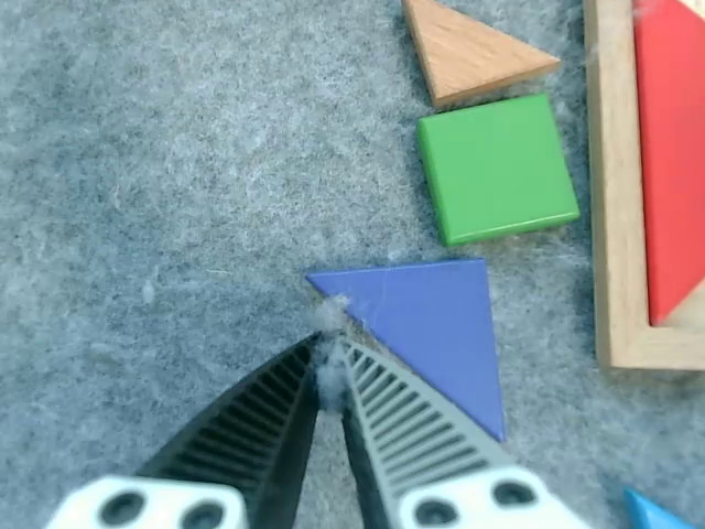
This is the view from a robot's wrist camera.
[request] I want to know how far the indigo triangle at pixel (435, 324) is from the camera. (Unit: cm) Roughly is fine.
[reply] around 13 centimetres
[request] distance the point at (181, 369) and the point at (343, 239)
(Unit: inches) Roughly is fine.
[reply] around 2 inches
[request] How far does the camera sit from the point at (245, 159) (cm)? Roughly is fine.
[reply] around 15 centimetres
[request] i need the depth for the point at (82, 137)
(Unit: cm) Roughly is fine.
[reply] around 15 centimetres
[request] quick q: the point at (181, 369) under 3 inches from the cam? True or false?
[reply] false
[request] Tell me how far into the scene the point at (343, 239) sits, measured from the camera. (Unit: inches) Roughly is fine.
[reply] around 6 inches
